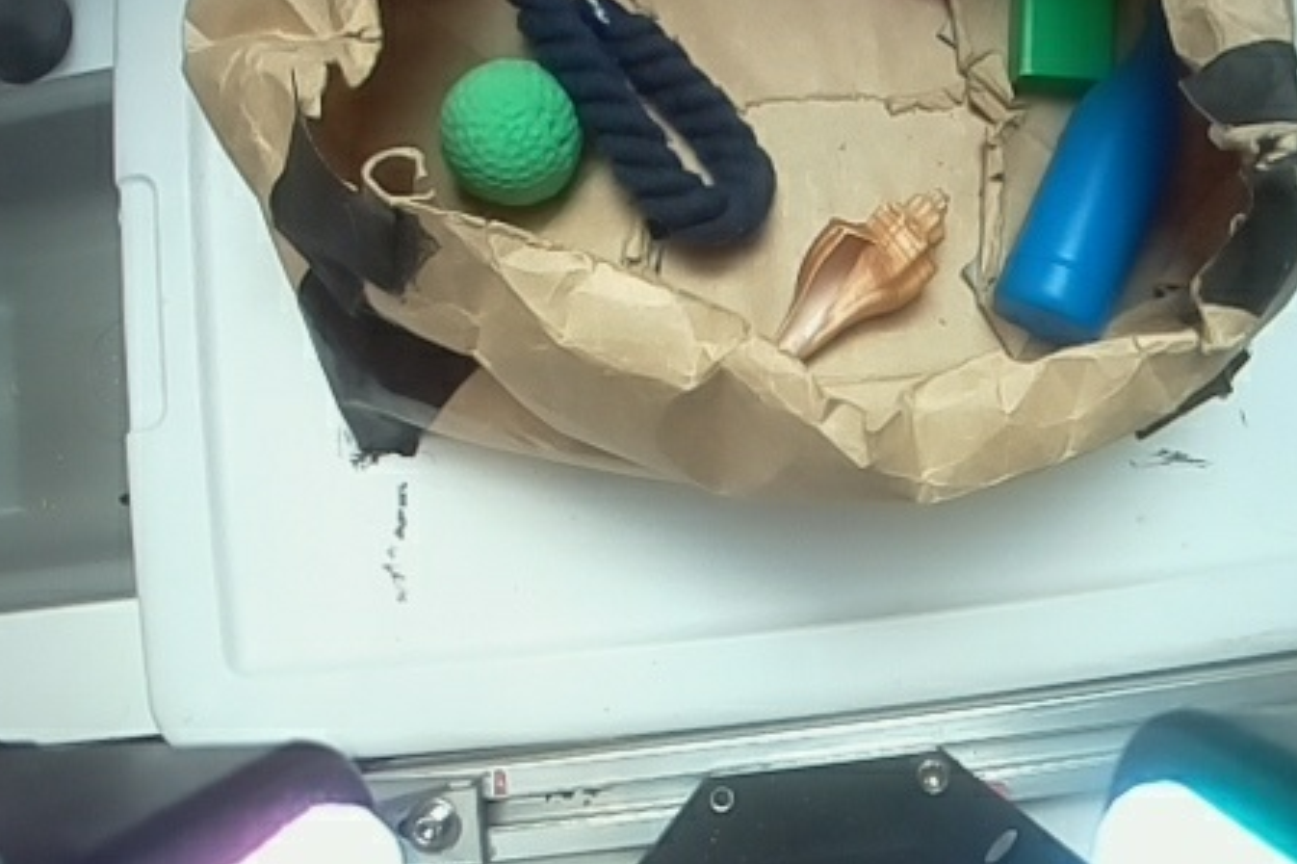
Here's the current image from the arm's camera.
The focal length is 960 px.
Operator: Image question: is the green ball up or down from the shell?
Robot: Up.
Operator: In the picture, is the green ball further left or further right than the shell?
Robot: Left.
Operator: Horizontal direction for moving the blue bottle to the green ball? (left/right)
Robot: Left.
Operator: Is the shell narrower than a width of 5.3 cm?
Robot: Yes.
